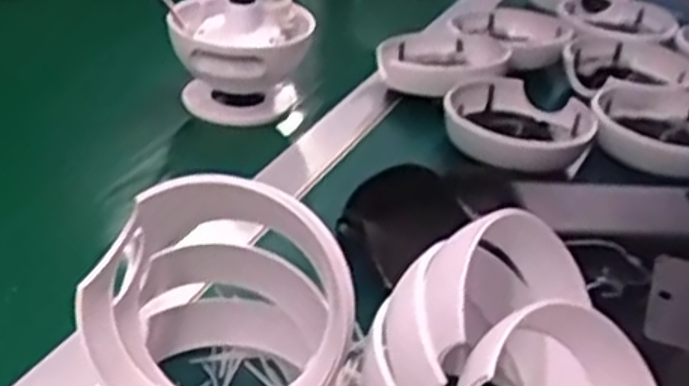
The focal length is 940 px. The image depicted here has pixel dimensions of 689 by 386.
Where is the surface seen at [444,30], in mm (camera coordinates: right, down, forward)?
(98, -160, 919)

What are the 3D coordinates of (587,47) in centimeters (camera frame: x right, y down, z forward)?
(24.9, -14.9, 96.1)

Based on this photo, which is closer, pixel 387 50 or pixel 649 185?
pixel 649 185

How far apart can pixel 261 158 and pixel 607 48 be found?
1.233ft

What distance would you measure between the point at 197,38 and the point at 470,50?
0.28m

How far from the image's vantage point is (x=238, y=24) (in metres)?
0.76

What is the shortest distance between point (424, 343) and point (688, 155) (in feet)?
1.29

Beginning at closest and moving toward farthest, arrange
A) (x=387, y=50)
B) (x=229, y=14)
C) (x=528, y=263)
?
1. (x=528, y=263)
2. (x=229, y=14)
3. (x=387, y=50)

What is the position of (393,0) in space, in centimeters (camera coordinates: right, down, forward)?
(6.2, -24.3, 118.1)

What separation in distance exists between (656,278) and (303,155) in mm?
372

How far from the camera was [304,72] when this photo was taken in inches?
74.40

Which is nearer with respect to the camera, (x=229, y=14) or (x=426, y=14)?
(x=229, y=14)

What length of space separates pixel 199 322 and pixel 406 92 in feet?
1.26

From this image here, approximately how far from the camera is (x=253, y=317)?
0.51 meters

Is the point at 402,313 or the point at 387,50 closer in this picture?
the point at 402,313

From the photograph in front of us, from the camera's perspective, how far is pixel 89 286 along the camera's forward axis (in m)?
0.42

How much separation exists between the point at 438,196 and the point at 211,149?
260 mm

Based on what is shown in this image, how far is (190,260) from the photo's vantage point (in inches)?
19.81

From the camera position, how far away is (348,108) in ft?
2.81

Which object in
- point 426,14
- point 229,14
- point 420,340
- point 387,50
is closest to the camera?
point 420,340

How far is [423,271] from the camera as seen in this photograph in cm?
43.8

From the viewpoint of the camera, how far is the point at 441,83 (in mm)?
802

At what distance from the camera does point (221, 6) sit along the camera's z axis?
777 millimetres
